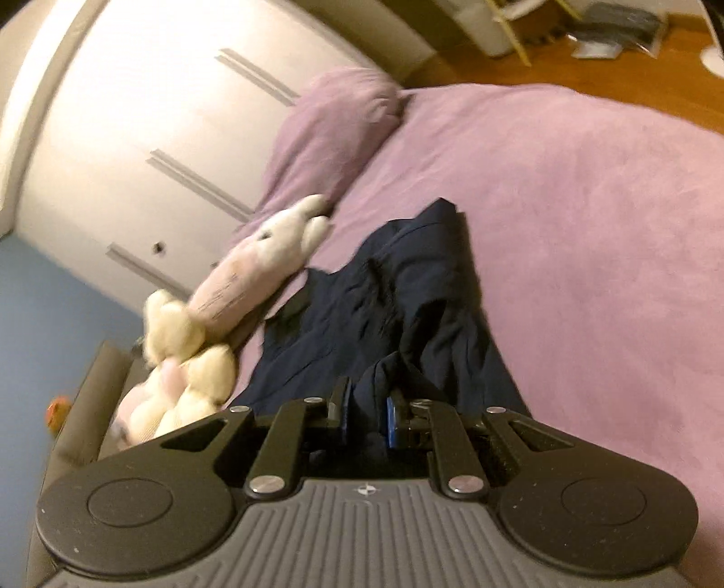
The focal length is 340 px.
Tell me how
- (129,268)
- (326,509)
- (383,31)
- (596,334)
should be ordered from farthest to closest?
(383,31) → (129,268) → (596,334) → (326,509)

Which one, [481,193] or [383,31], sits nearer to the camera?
[481,193]

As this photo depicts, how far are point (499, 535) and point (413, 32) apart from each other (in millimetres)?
3979

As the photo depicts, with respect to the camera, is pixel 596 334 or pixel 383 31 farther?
pixel 383 31

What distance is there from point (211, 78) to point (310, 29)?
67.2cm

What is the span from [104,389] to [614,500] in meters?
2.098

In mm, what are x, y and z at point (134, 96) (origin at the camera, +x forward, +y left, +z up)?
(1464, 1485, 1357)

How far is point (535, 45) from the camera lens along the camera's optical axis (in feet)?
4.431

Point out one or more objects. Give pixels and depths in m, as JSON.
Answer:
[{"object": "purple pillow", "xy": [335, 131], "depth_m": 0.735}]

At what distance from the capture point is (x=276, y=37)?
1.495 meters

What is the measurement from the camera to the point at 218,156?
185.7 centimetres

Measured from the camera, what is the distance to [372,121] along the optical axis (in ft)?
2.353

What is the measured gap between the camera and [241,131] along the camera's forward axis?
1.800 metres

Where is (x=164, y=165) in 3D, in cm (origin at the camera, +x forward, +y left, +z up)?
(178.8, 131.6, 93.3)

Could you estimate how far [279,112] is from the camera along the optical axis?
1.784 meters

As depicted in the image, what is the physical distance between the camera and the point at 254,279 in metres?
0.772

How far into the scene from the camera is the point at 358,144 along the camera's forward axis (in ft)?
2.431

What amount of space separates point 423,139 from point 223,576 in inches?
26.65
